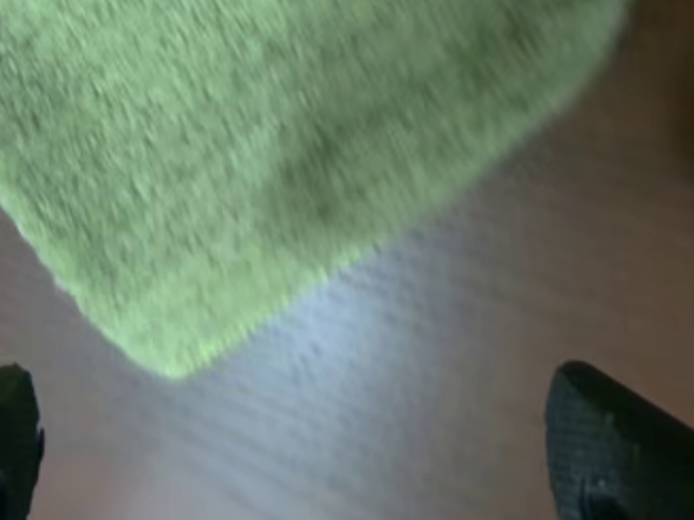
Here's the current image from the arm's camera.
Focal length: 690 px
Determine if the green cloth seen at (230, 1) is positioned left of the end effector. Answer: yes
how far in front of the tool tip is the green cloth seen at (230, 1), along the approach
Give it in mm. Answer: Around 63 millimetres to go.
